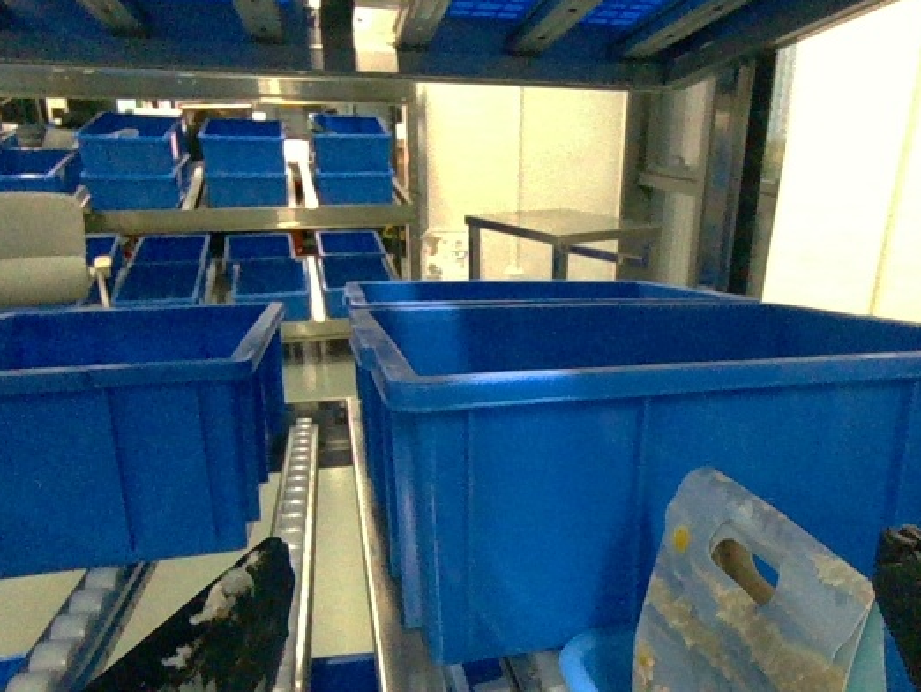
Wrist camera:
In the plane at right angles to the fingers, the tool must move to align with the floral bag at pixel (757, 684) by 76 millimeters to the right and 157 millimeters down.
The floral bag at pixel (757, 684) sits 264 millimeters from the camera.
